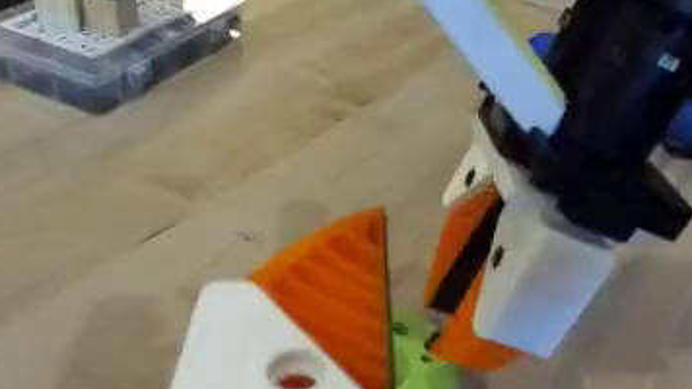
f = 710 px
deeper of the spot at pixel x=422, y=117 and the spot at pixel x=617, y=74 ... the spot at pixel x=422, y=117
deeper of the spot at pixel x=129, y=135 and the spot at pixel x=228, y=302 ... the spot at pixel x=129, y=135
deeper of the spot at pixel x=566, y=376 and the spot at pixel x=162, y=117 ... the spot at pixel x=162, y=117
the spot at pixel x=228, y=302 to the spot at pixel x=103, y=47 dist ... 47 cm
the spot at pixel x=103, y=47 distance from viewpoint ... 55 cm
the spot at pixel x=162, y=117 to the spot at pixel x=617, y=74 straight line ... 38 cm
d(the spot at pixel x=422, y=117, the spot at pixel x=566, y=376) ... 27 cm
